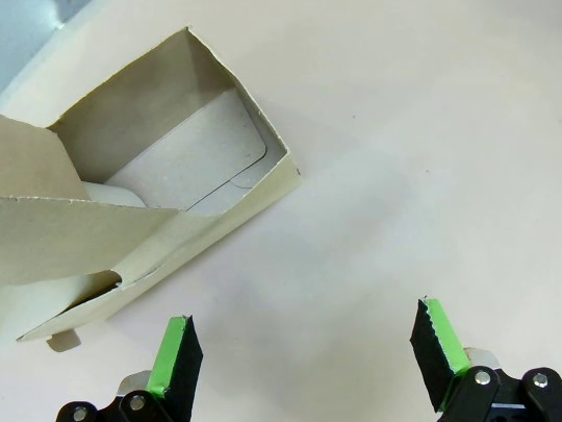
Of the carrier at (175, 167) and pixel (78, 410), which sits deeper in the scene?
carrier at (175, 167)

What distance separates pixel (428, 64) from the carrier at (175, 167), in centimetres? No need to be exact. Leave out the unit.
19

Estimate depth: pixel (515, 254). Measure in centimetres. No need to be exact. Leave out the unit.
22

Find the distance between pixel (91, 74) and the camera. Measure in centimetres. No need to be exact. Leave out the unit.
28

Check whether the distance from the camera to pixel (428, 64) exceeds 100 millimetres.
yes

